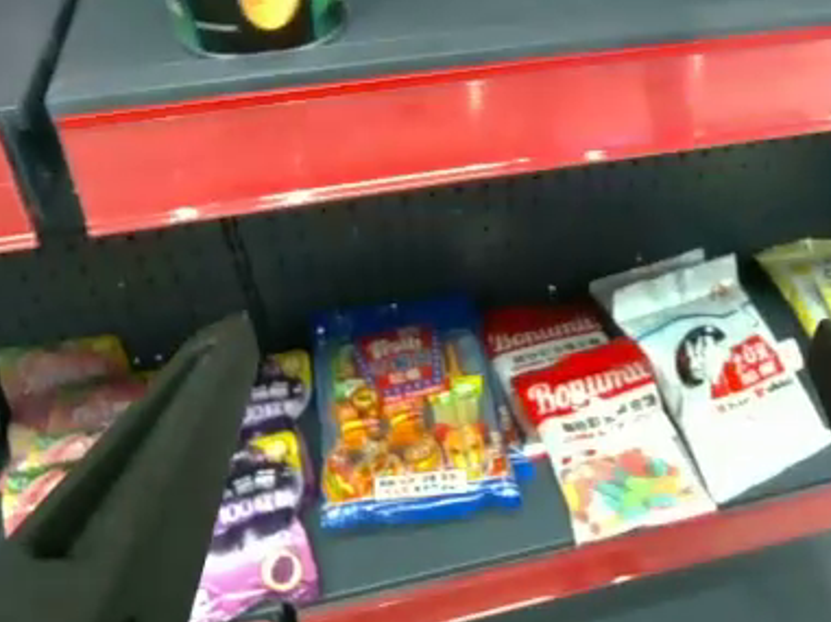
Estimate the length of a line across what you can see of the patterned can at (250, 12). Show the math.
Actual size ≈ 6.1 cm
Endpoints: (173, 12), (343, 12)
Size in the image = 343 - 173 = 170 px
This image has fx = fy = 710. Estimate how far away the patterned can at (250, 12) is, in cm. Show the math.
Depth = focal length * actual size / size in the image = 710 * 6.1 / 170 = 25.5 cm
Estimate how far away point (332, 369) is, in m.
0.649
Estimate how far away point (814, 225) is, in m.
0.816
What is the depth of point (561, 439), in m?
0.612
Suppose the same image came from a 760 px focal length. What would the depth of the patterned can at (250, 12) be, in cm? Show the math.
Depth = focal length * actual size / size in the image = 760 * 6.1 / 170 = 27.3 cm
